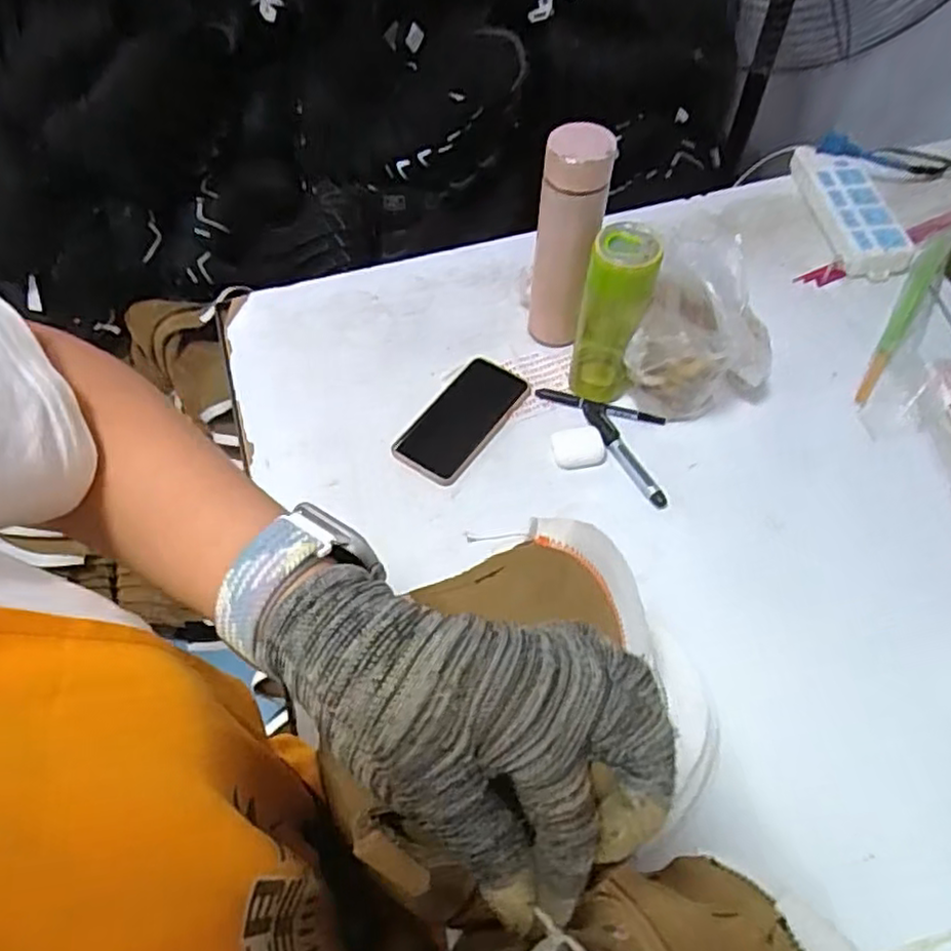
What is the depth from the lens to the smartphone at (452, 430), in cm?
76.8
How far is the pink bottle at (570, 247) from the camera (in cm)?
73.9
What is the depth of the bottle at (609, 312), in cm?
71.2
